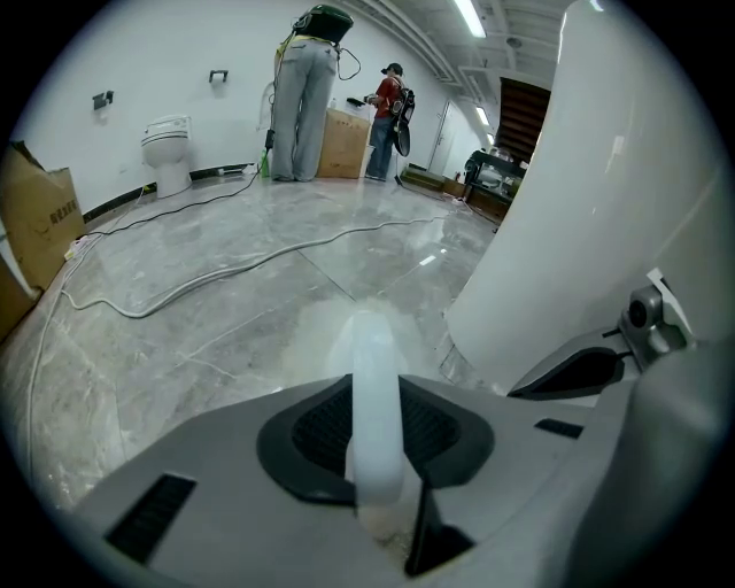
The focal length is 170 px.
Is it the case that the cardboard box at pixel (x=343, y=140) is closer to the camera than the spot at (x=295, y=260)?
no
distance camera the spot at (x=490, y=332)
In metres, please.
0.209 m
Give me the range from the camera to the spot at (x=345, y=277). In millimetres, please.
344 mm
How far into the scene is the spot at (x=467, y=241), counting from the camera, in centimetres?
73.8 cm
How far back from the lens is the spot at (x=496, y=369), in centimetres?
20.6 cm
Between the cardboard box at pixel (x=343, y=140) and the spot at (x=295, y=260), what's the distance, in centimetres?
165.8 cm
